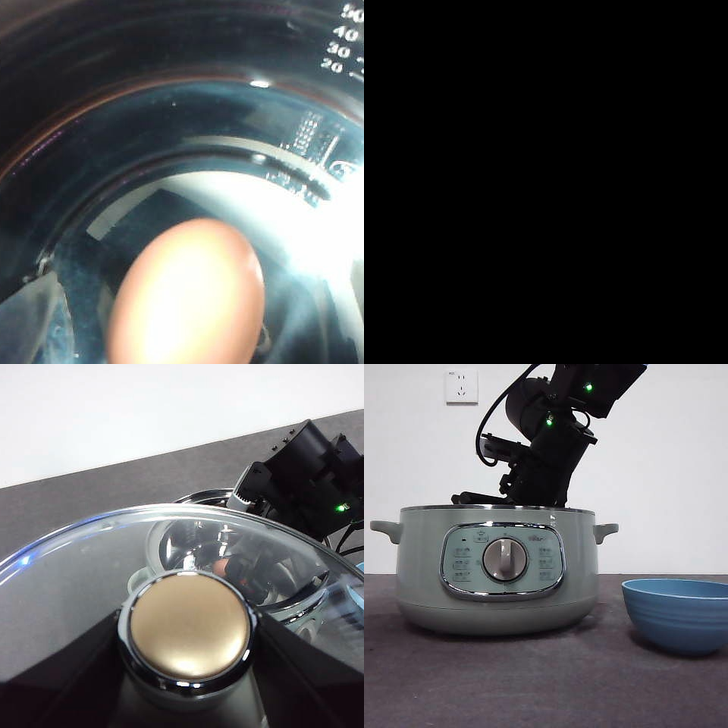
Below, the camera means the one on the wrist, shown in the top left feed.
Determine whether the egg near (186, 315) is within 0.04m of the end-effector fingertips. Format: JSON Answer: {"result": true}
